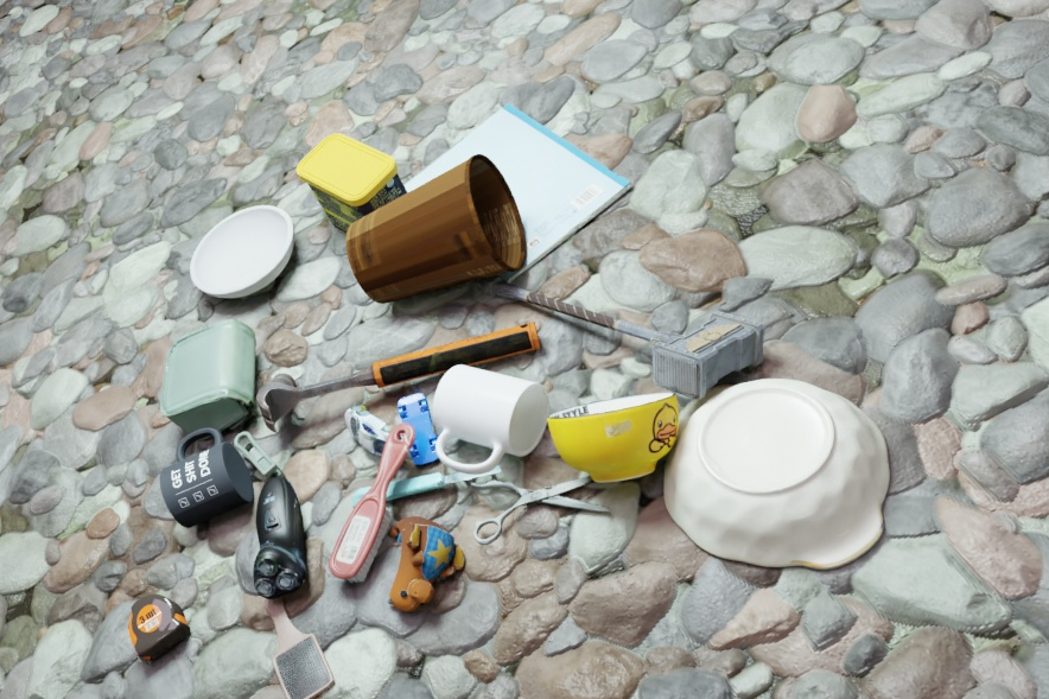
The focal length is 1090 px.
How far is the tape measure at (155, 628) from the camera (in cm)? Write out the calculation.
Opposite edges: (154, 594), (154, 660)
Real span ≈ 6.9 cm
Apparent span = 660 - 594 = 66 px
Distance = focal length * real span / apparent span = 1090 * 6.9 / 66 = 114.0 cm
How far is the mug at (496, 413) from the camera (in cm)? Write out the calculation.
Opposite edges: (431, 413), (549, 413)
Real span ≈ 11.7 cm
Apparent span = 549 - 431 = 118 px
Distance = focal length * real span / apparent span = 1090 * 11.7 / 118 = 108.1 cm
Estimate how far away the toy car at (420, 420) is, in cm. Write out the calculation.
Opposite edges: (409, 394), (428, 464)
Real span ≈ 7.7 cm
Apparent span = sqrt((428 - 409)^2 + (464 - 394)^2) = 73 px
Distance = focal length * real span / apparent span = 1090 * 7.7 / 73 = 115.0 cm
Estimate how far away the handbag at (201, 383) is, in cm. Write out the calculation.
Opposite edges: (222, 320), (222, 430)
Real span ≈ 12.9 cm
Apparent span = 430 - 320 = 110 px
Distance = focal length * real span / apparent span = 1090 * 12.9 / 110 = 127.8 cm
